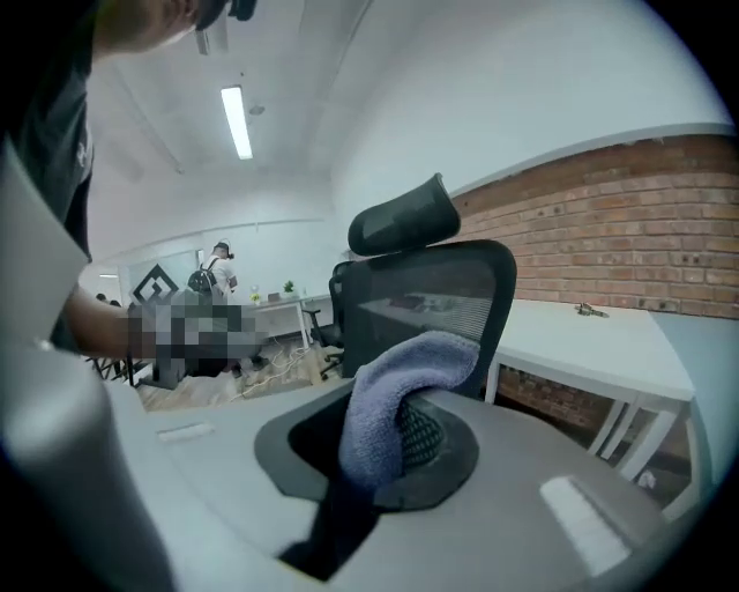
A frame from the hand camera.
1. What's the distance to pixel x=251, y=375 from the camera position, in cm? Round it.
163
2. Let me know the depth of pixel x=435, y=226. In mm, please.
341
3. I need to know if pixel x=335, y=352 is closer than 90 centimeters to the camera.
no
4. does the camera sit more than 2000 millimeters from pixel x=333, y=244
yes
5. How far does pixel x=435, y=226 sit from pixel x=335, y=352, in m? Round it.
2.25
